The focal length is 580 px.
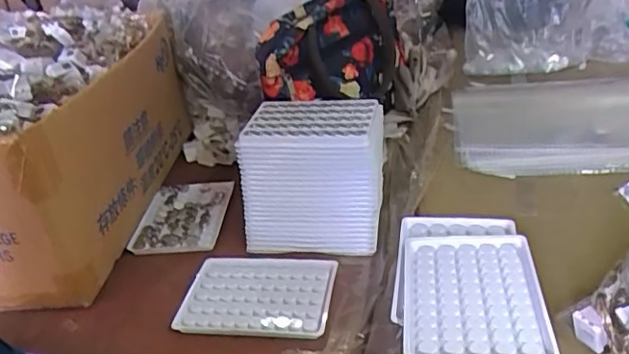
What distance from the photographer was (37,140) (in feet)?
1.517

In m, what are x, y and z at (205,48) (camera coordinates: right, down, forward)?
(-0.140, -0.165, 0.743)

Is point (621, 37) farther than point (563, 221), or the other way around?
point (621, 37)

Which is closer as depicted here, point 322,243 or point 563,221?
point 563,221

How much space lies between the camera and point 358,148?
1.648ft

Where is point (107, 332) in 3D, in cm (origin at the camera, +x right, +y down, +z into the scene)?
(-17.6, 13.2, 49.3)

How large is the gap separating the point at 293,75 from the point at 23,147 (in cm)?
30.2

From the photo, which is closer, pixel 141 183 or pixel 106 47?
pixel 141 183

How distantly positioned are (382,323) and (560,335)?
0.441 ft

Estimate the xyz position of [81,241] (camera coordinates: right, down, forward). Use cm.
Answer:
(-20.5, 5.7, 50.9)

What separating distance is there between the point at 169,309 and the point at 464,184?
295 mm

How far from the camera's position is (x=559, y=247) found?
20.06 inches

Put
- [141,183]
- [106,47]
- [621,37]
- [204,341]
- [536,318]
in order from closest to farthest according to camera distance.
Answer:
[536,318], [204,341], [141,183], [106,47], [621,37]

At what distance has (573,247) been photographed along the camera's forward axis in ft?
1.659

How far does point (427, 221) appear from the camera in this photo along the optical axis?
0.499 metres

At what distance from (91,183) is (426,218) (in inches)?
11.87

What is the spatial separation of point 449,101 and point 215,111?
0.306 metres

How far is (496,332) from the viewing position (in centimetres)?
37.9

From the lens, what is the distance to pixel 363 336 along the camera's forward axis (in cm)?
45.8

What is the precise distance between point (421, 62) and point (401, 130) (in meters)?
0.124

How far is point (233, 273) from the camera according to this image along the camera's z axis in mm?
533

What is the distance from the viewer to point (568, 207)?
0.511m

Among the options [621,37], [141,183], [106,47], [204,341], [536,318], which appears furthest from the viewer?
[621,37]
